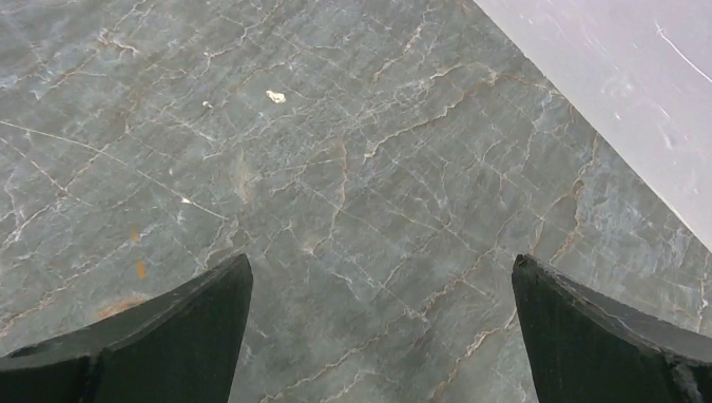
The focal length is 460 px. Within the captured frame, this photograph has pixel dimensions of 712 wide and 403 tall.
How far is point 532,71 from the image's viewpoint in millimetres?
273

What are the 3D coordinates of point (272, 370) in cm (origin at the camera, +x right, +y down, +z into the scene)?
(-3.3, 6.8, 18.3)

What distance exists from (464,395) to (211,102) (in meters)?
0.182

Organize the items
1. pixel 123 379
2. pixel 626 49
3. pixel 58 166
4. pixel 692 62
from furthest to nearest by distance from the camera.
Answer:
pixel 626 49, pixel 692 62, pixel 58 166, pixel 123 379

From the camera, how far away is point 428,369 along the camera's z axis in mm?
190

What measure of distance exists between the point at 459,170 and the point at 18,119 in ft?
0.685

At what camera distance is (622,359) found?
0.077 meters

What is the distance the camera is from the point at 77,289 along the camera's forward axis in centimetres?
18.8

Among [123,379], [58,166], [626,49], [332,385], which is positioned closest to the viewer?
[123,379]

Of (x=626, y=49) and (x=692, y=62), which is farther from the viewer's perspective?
(x=626, y=49)

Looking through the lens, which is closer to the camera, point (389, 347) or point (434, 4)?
point (389, 347)

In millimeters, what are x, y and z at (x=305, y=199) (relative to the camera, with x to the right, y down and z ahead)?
(-23, -1, 217)

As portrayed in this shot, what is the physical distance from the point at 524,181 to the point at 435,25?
113 millimetres

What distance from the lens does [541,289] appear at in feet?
0.387

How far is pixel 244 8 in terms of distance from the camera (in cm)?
26.3

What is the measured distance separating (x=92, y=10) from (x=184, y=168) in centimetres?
10.8

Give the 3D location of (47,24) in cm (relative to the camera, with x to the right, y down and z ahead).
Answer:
(-15.5, -8.9, 24.1)

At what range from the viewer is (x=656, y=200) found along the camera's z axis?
0.245m

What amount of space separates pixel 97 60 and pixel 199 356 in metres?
0.189

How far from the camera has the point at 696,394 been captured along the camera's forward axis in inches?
2.29

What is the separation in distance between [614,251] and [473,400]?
0.362 ft

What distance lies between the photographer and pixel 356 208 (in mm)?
218
